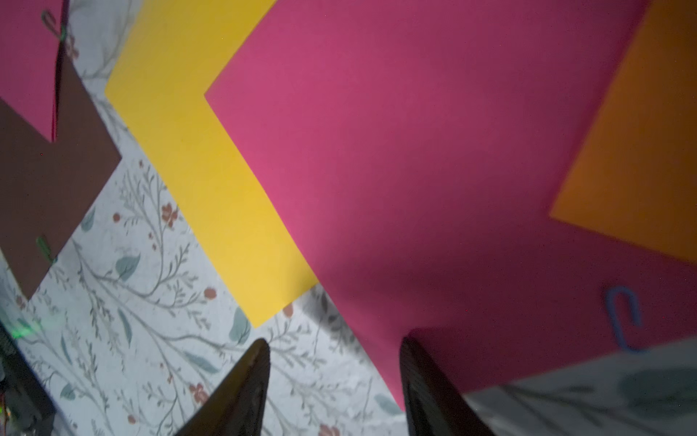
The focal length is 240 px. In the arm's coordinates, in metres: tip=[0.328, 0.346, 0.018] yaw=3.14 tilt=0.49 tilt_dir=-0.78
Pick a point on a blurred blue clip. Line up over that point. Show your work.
Blurred blue clip: pixel (622, 320)
Where the gripper would land: (346, 340)
Error right in the picture ≈ 0.082 m
Error up in the picture ≈ 0.027 m
Picture right, in the arm's axes = (cos(yaw), sin(yaw)) = (cos(3.14), sin(3.14)) = (-1.000, 0.002)
Picture up, in the arm's axes = (-sin(yaw), cos(yaw)) = (-0.002, -1.000)
Move = error right × picture right + error up × picture up = 0.082 × (-1.000, 0.002) + 0.027 × (-0.002, -1.000) = (-0.082, -0.027) m
Target = tip + move = (0.328, 0.346) + (-0.082, -0.027) = (0.246, 0.319) m
Distance to move = √((-0.082)² + (-0.027)²) = 0.086 m
Already lined up (within 0.02 m)? 0.086 ≥ 0.02, so no
